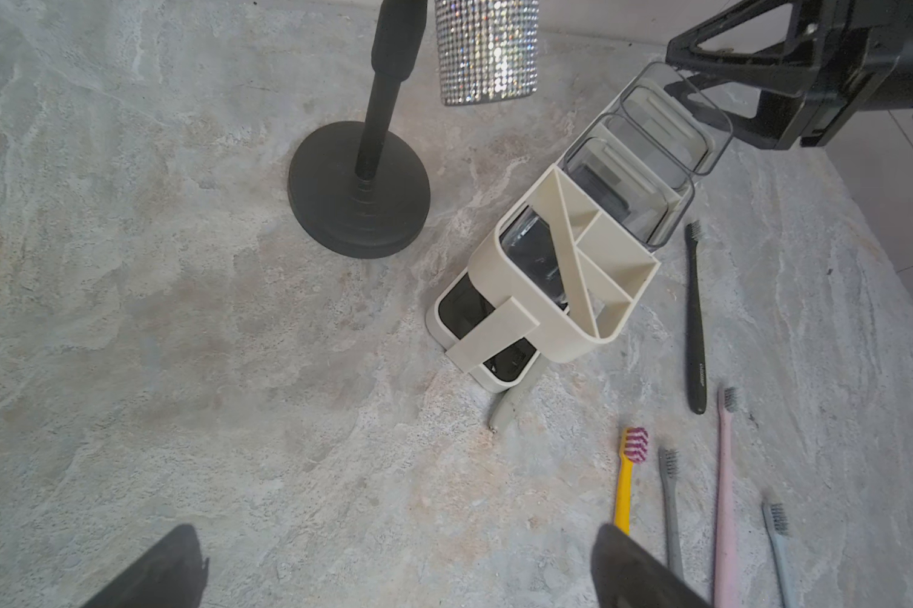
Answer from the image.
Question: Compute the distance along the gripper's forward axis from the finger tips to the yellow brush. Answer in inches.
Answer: 6 inches.

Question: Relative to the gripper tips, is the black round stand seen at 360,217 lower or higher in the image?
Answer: In the image, the black round stand seen at 360,217 appears higher than the gripper tips.

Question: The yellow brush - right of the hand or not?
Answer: Yes.

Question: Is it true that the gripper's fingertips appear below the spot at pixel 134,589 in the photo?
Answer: No.

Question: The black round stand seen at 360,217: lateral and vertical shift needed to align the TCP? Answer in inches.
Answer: Left by 1 inch, then up by 0 inches.

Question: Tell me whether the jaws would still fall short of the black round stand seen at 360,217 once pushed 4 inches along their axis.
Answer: Yes.

